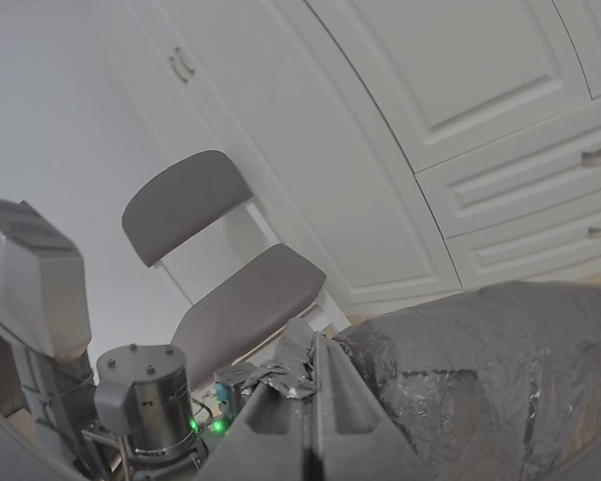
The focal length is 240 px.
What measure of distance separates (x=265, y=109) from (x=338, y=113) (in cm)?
19.7

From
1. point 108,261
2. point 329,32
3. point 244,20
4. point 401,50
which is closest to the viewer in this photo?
point 401,50

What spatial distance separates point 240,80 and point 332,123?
0.272 metres

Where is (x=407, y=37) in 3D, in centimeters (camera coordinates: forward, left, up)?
(31.3, -19.3, 36.1)

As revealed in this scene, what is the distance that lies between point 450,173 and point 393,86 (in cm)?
21.1

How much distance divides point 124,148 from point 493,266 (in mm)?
1311

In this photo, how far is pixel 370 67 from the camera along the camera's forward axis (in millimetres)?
377

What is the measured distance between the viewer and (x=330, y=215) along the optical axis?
0.649 metres

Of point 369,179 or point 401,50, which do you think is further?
point 369,179

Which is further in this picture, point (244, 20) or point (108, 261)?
point (108, 261)

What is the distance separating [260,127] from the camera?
0.580 m

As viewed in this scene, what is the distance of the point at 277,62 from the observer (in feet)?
1.477

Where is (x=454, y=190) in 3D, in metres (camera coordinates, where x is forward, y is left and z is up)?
(0.444, -0.330, 0.102)

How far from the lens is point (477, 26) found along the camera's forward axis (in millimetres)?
243

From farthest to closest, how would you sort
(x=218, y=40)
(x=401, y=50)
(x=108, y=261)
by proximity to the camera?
(x=108, y=261), (x=218, y=40), (x=401, y=50)

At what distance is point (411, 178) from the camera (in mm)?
476

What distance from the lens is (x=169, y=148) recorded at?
2.698ft

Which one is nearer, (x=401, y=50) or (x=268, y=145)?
(x=401, y=50)

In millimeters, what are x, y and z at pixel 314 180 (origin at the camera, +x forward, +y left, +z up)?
(606, -36, 156)

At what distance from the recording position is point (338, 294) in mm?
847

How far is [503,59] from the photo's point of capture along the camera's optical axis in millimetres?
254

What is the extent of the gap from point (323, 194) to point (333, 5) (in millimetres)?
438

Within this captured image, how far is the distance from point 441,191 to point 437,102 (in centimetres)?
18.8
